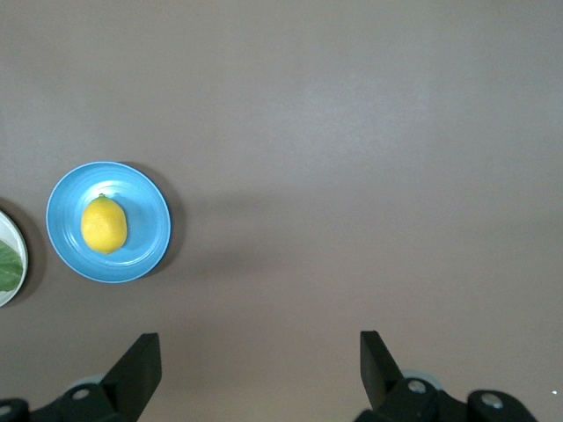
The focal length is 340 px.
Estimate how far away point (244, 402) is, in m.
0.622
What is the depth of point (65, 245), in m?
0.553
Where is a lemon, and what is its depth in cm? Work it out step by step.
Pixel: (105, 225)
Endpoints: (86, 207), (122, 244)
Size in the image = sqrt((122 - 86)^2 + (244 - 207)^2) = 52 px
Physical size ≈ 7.6 cm
Depth = focal length * physical size / size in the image = 340 * 7.6 / 52 = 49.7 cm
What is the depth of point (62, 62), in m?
0.524
